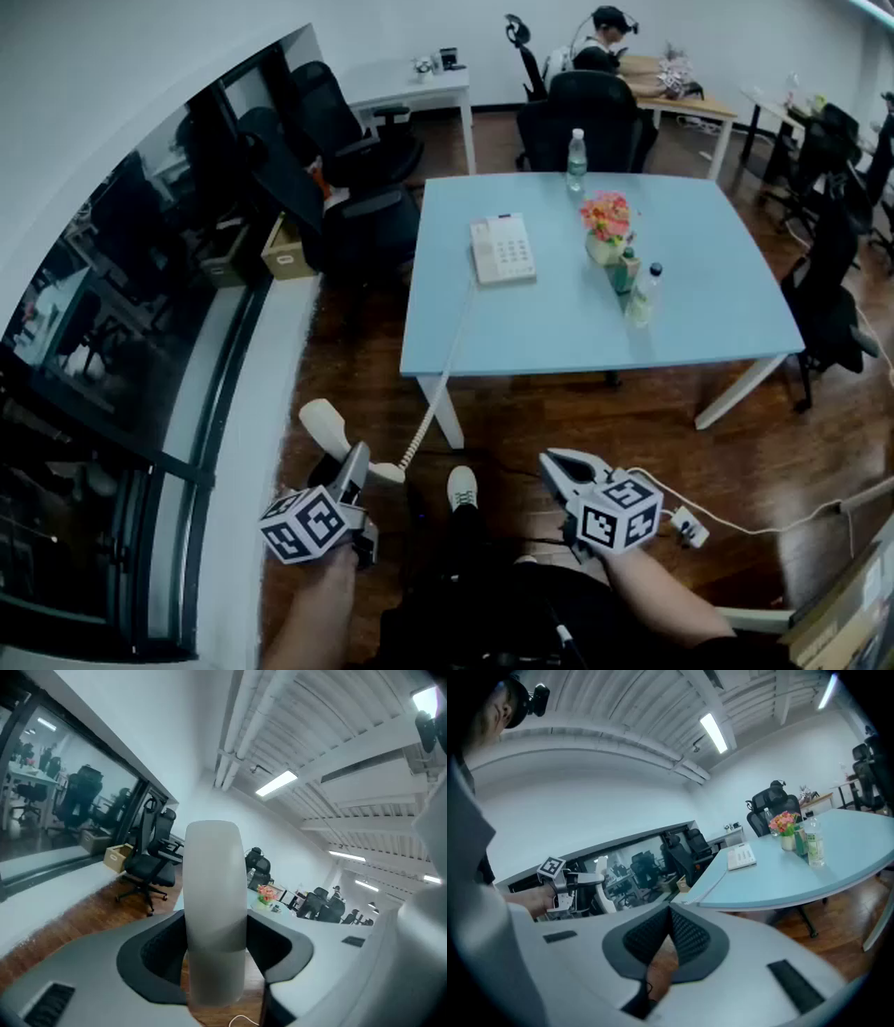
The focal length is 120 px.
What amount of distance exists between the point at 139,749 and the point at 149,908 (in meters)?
1.67

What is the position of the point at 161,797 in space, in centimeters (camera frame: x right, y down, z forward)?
(-121.7, -102.8, 213.7)

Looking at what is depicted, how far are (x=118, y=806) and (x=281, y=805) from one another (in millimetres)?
4301

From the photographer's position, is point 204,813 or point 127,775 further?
point 204,813

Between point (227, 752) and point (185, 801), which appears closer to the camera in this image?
point (227, 752)

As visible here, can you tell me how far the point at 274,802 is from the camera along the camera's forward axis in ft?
12.27

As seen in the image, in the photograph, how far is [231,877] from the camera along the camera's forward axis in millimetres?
101

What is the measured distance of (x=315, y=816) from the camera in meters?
3.35

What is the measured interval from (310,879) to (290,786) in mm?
3721

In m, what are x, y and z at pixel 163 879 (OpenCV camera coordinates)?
(-0.601, 0.316, 1.115)

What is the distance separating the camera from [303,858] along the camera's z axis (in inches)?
159.24

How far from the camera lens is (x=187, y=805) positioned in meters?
3.11

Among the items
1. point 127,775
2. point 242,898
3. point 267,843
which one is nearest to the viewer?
point 242,898

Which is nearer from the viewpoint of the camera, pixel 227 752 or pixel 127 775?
pixel 127 775

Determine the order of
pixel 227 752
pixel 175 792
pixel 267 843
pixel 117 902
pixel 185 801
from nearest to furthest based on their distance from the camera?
pixel 117 902, pixel 227 752, pixel 175 792, pixel 185 801, pixel 267 843

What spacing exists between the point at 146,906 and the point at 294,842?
14.705 ft

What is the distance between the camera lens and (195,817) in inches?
126.23

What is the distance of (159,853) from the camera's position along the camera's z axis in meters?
0.99

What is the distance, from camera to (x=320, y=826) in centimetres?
320.0

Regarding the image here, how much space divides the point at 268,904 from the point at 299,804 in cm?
365.0

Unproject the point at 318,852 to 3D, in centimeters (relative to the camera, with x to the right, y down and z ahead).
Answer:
(381.3, 15.6, 423.0)

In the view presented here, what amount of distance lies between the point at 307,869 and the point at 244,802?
3.41 m

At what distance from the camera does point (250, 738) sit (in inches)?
49.65
